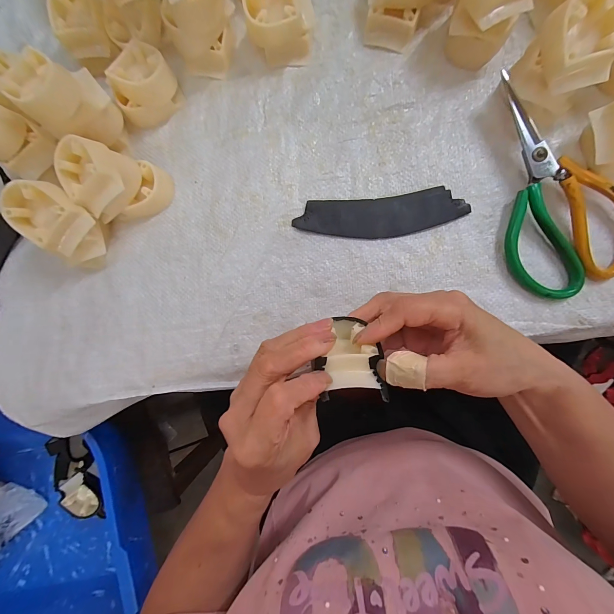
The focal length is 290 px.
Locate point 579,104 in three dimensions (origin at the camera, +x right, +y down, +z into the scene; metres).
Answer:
(0.246, -0.184, 0.266)

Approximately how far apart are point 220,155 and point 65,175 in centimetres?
13.9

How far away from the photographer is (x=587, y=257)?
9.96 inches

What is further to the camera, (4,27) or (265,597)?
(4,27)

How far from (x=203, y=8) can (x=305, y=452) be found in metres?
0.370

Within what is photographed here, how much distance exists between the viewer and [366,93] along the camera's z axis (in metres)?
0.289

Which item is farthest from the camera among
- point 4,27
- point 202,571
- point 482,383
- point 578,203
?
point 4,27

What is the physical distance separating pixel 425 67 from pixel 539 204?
0.560 ft

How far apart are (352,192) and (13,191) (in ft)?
0.954

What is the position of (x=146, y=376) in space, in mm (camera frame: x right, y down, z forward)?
(-160, 69, 294)

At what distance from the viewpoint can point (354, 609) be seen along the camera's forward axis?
0.550 ft

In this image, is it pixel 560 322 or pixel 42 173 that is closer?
pixel 560 322

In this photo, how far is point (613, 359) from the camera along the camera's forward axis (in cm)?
89.6

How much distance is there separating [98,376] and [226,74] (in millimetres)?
335

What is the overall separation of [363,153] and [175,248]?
0.210 meters

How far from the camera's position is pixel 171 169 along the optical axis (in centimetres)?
30.3

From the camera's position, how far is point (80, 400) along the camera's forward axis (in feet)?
0.951

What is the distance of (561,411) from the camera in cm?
19.8

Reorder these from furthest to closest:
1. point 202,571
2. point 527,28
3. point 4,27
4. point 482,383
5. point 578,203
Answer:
point 4,27, point 527,28, point 578,203, point 202,571, point 482,383

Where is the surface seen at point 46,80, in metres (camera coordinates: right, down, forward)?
(-0.212, -0.184, 0.239)

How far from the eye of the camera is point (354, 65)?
29.1 cm

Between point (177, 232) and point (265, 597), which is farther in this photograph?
point (177, 232)

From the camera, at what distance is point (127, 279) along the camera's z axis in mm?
302
